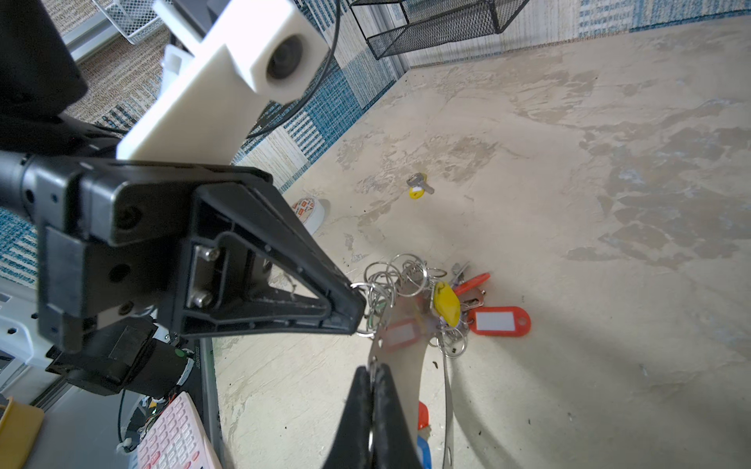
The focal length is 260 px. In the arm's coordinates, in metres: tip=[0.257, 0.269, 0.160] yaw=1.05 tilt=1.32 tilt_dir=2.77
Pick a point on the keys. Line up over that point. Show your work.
Keys: pixel (418, 187)
Going straight down, the gripper lands at: (472, 453)
Offset right in the image ≈ 0.005 m, after correcting for the viewing angle (in raw pixels, the point is left of the landing spot)
Offset up in the image ≈ 0.289 m
Image right, in the arm's axes = (cos(yaw), sin(yaw)) = (cos(1.05), sin(1.05)) = (0.498, 0.867)
Image up, in the arm's axes = (-sin(yaw), cos(yaw)) = (-0.867, 0.498)
Move = offset right * image right + offset up * image up = 0.005 * (0.498, 0.867) + 0.289 * (-0.867, 0.498) = (-0.248, 0.148) m
Target = tip + move = (0.257, 0.269) + (-0.248, 0.148) = (0.009, 0.417) m
Length of the move = sqrt((-0.248)^2 + 0.148^2) = 0.289 m
Lined up before moving (within 0.02 m)? 0.289 >= 0.02, so no
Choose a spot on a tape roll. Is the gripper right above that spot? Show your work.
Tape roll: pixel (311, 210)
Going straight down, the gripper lands at: (472, 453)
Offset right in the image ≈ -0.180 m
Offset up in the image ≈ 0.327 m
Image right, in the arm's axes = (cos(yaw), sin(yaw)) = (cos(1.05), sin(1.05)) = (0.498, 0.867)
Image up, in the arm's axes = (-sin(yaw), cos(yaw)) = (-0.867, 0.498)
Move = offset right * image right + offset up * image up = -0.180 * (0.498, 0.867) + 0.327 * (-0.867, 0.498) = (-0.373, 0.007) m
Target = tip + move = (0.257, 0.269) + (-0.373, 0.007) = (-0.116, 0.276) m
Length of the move = sqrt((-0.373)^2 + 0.007^2) = 0.373 m
Lined up (within 0.02 m)? 0.373 >= 0.02, so no
